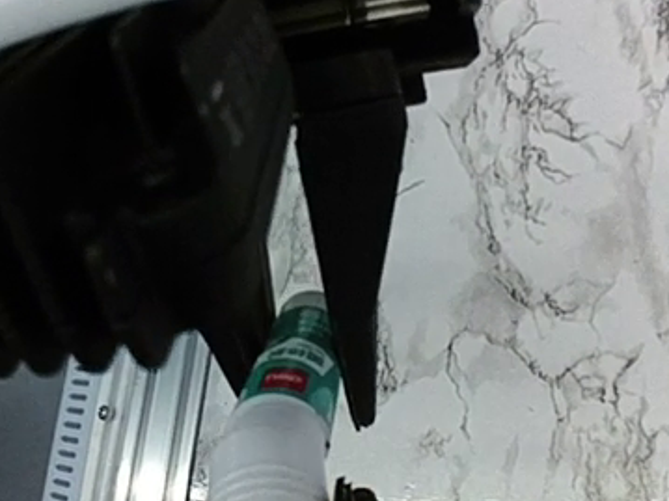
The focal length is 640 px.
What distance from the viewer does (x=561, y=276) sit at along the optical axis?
32.9cm

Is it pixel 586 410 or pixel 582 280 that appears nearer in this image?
pixel 586 410

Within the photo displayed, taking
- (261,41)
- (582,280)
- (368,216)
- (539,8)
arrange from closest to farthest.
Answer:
1. (261,41)
2. (368,216)
3. (582,280)
4. (539,8)

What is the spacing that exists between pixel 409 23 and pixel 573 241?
0.805 feet

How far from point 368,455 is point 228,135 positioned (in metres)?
0.310

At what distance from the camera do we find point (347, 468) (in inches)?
13.21

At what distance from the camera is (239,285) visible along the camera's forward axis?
5.0 centimetres

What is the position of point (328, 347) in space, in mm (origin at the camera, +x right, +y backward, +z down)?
(-1, -141, 21)

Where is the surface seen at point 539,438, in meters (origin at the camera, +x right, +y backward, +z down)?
(0.103, -0.303, 0.093)

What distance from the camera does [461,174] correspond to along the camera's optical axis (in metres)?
0.378

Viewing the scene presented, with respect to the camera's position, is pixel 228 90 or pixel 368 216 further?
pixel 368 216

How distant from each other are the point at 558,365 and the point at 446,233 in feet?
0.329

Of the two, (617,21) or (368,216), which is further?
(617,21)

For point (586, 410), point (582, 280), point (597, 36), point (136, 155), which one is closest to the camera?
point (136, 155)

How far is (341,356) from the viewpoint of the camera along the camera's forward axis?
14.0 centimetres

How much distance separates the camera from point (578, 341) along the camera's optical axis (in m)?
0.313

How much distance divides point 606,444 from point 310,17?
260 mm

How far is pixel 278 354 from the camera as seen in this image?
13.1 cm

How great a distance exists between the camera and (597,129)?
35.1 centimetres

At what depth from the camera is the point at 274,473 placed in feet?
0.301

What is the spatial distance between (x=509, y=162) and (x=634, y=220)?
0.269 ft

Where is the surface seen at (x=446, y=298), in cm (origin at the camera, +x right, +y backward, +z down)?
(6.2, -35.2, 2.7)

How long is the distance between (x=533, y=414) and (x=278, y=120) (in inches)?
10.96
